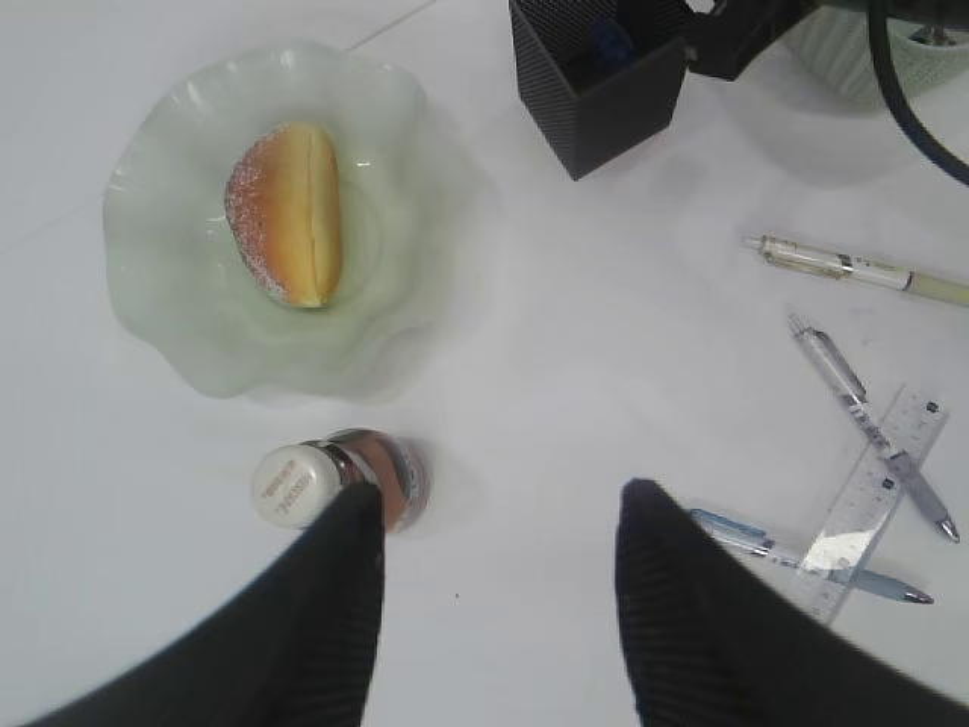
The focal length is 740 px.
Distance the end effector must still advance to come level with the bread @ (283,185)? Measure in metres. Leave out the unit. 0.329
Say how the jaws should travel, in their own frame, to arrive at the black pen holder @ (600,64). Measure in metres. right: 0.067, up: 0.065, forward: 0.398
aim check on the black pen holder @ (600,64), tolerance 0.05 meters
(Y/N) N
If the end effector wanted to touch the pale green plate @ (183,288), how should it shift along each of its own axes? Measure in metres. left: 0.190, down: 0.064, forward: 0.338
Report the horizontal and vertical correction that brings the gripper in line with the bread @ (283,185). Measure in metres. left: 0.120, up: 0.001
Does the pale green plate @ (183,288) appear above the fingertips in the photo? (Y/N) Y
